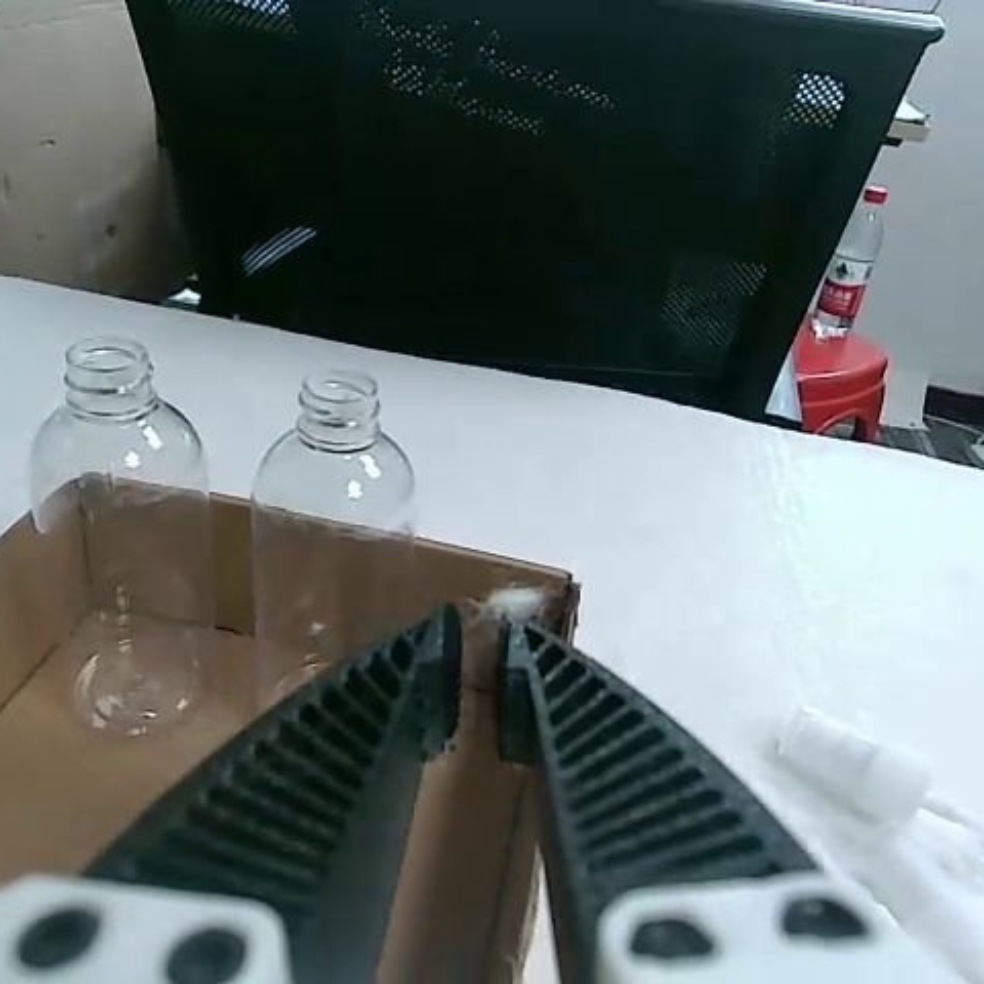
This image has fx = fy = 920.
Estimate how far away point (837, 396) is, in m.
1.471
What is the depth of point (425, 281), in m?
0.693
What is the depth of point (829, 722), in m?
0.298
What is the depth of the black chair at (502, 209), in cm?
66.6
